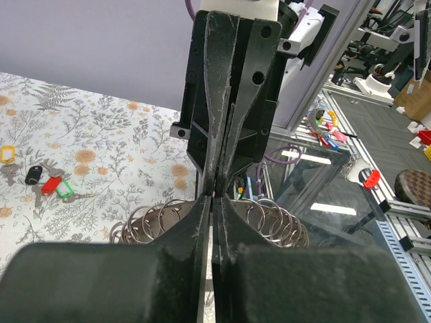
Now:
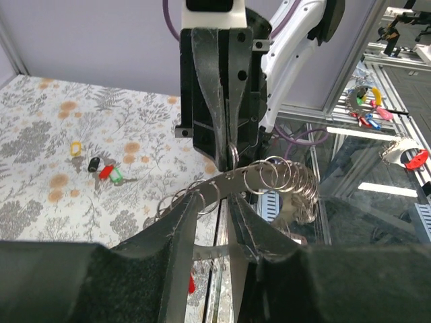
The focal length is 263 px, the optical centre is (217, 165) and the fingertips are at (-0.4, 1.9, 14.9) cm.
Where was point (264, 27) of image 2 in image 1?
[292, 21]
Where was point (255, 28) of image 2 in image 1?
[283, 22]
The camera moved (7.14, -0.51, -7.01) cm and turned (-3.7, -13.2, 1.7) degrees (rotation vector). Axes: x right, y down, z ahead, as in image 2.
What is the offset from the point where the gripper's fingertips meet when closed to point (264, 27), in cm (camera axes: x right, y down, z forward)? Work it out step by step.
Match in image 1: (292, 21)
Lens distortion: small
With the camera's turn undone = (292, 21) rotated by (3.7, 13.2, -1.7) degrees = (363, -22)
Parallax in x = 363 - 264 = 99 px
Pixels from centre = 363 - 217 = 146 px
Depth = (focal length * move right - pixels from centre * move ahead) / parallax = (263 * 7.14 - 146 * (-7.01)) / 99 = (1877.82 - (-1023.46)) / 99 = 2901.28 / 99 = 29.3 cm
Right of the camera: about 5.4 cm
Down from the camera: about -15.5 cm
From the fingertips = (right, down, depth) - fingertips = (5.4, -15.5, 29.3) - (-0.4, 1.9, 14.9) = (5.8, -17.4, 14.4) cm
Between the fingers? no
